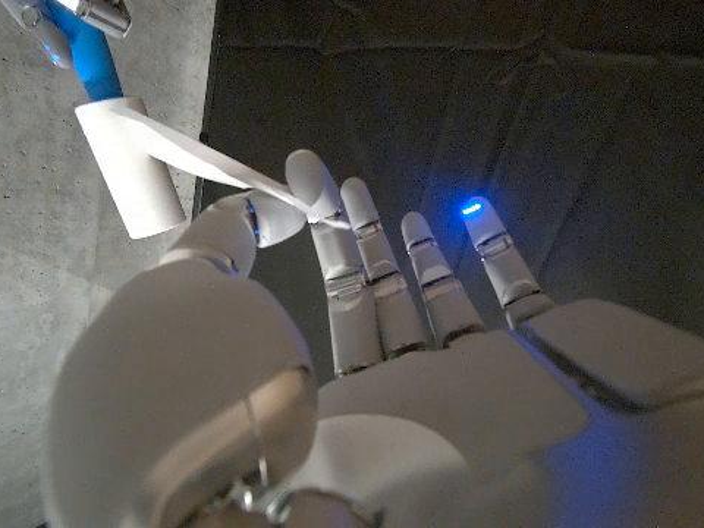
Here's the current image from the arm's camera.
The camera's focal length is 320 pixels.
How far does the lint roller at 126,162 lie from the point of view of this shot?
25.5cm
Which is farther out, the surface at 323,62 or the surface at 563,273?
The surface at 323,62
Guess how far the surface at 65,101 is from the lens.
66.9cm
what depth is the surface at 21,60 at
60.6cm
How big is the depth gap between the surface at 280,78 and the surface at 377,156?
13.5cm
